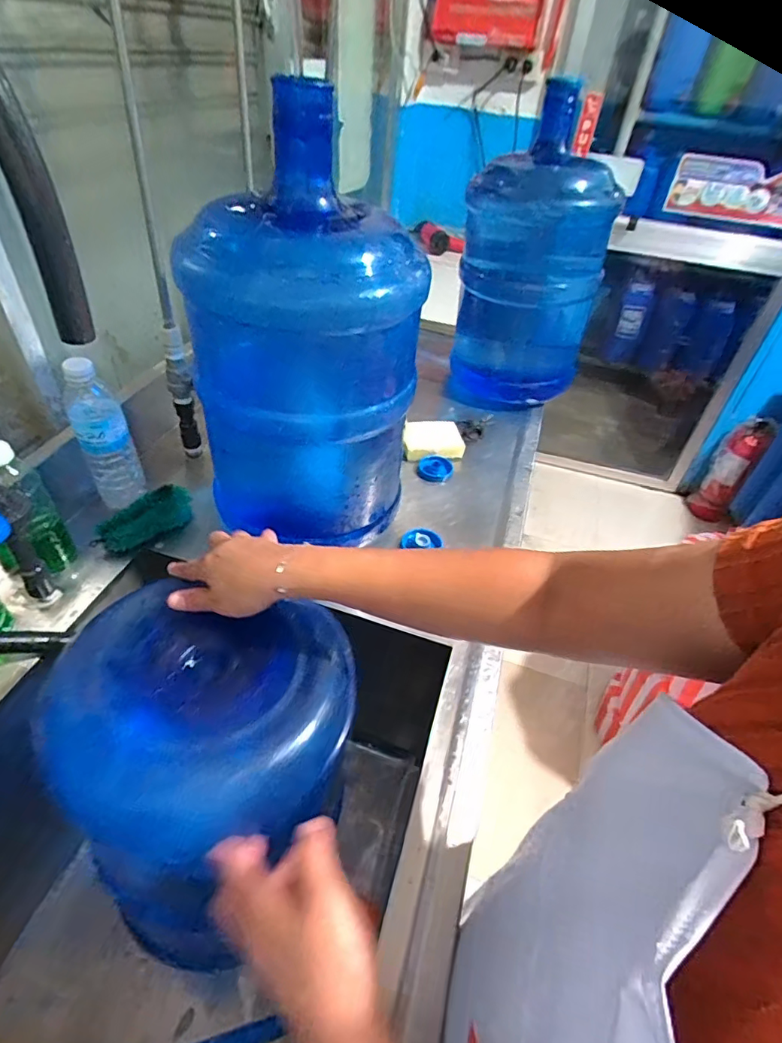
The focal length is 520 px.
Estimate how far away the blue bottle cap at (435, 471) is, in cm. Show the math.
Edges: (415, 469), (454, 469)
Real size parallel to the image plane ≈ 6.4 cm
Apparent size = 454 - 415 = 39 px
Depth = focal length · real size / apparent size = 520 · 6.4 / 39 = 85.3 cm
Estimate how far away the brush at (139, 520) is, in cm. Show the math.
Edges: (100, 543), (190, 496)
Real size parallel to the image plane ≈ 13.6 cm
Apparent size = √((190 - 100)² + (543 - 496)²) = 102 px
Depth = focal length · real size / apparent size = 520 · 13.6 / 102 = 69.3 cm
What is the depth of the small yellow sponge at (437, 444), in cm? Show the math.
Edges: (402, 441), (464, 440)
Real size parallel to the image plane ≈ 10.6 cm
Apparent size = √((464 - 402)² + (441 - 440)²) = 62 px
Depth = focal length · real size / apparent size = 520 · 10.6 / 62 = 88.9 cm
